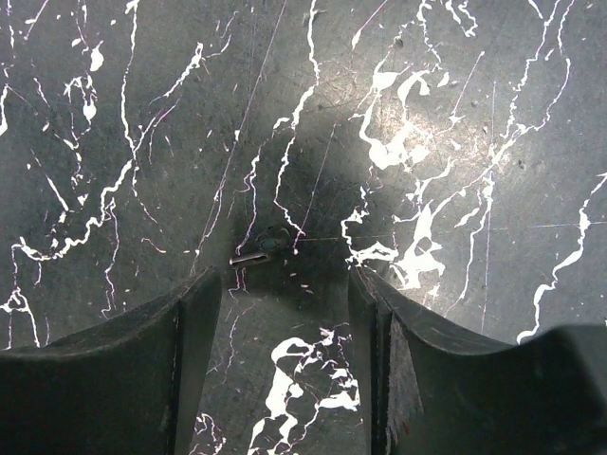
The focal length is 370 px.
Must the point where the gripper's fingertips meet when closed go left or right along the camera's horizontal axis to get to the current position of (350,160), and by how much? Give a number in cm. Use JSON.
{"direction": "right", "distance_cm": 2.8}

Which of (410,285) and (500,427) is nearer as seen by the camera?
(500,427)

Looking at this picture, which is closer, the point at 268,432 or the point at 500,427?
the point at 500,427

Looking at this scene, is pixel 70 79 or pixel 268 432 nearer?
pixel 70 79

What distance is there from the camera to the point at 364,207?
0.167 meters

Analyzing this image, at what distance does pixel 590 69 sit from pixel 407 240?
3.83 inches

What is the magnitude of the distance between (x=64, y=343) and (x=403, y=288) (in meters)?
0.139

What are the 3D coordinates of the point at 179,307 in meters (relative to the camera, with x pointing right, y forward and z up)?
(-0.032, 0.097, -0.020)

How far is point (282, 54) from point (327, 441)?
0.195 meters

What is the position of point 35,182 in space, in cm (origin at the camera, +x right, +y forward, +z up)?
(-13.1, 17.9, 2.4)

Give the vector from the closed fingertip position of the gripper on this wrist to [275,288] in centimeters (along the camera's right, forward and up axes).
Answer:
(-0.6, 3.2, -1.1)

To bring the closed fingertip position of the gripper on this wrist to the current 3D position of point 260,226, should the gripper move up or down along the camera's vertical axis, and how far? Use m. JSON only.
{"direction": "up", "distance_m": 0.019}

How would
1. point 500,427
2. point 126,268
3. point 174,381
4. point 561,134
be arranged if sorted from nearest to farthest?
point 500,427 < point 174,381 < point 561,134 < point 126,268

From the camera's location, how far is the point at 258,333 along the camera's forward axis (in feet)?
0.619

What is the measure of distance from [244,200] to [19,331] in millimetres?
149

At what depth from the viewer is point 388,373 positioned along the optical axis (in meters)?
0.086

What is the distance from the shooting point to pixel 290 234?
174 millimetres

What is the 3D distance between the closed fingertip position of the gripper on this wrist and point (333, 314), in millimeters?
46

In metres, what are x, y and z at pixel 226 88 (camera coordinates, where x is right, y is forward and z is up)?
(-0.034, 0.160, 0.061)

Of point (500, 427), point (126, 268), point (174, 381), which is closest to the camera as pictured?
point (500, 427)

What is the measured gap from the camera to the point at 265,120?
0.162 meters

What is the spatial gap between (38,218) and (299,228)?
131 millimetres

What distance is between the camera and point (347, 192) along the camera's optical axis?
0.166 m

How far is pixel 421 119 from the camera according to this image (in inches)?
6.13

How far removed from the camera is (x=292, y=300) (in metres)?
0.182

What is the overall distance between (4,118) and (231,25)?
0.383ft

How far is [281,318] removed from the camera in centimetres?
18.5
